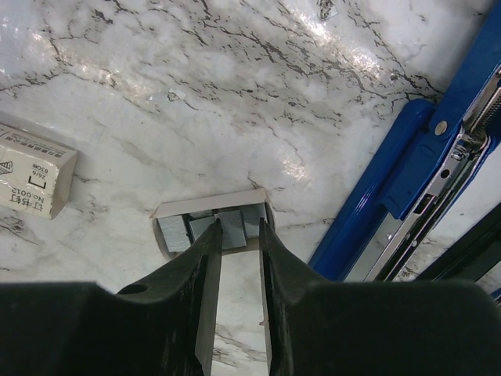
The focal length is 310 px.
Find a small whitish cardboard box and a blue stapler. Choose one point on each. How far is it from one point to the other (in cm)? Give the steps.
Small whitish cardboard box: at (37, 166), depth ≈ 12.4 cm
Blue stapler: at (434, 150), depth ≈ 12.3 cm
Offset across the image ≈ 16.2 cm
Depth offset = 12.4 − 12.3 = 0.1 cm
Total distance = √(offset across the image² + depth offset²) = √(16.2² + 0.1²) = 16.2 cm
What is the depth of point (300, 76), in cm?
12.9
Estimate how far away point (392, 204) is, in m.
0.137
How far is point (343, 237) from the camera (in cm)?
16.2
